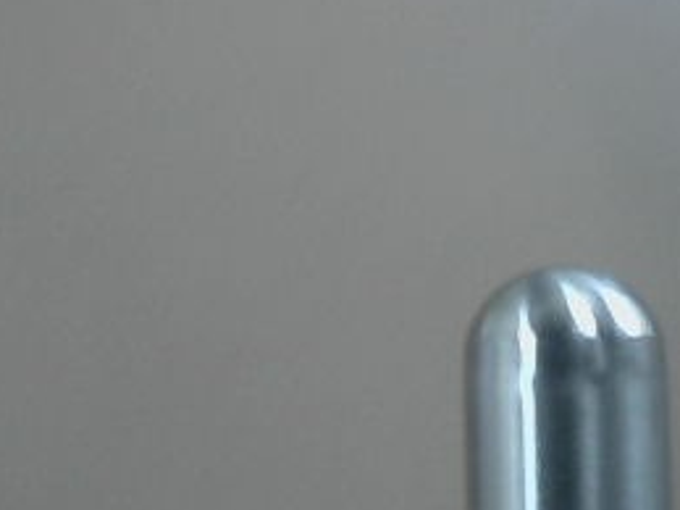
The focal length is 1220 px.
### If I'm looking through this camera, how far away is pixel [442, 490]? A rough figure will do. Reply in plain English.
The camera is 294 millimeters from pixel [442, 490].

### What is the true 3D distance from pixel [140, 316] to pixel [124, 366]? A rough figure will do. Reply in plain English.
Roughly 13 millimeters.

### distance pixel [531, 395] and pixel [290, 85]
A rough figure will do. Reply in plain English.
Roughly 220 millimeters in a straight line.

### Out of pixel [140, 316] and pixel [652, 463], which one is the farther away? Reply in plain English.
Pixel [140, 316], it's more distant.

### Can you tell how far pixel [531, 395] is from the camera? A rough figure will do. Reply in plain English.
It's roughly 114 millimeters from the lens.

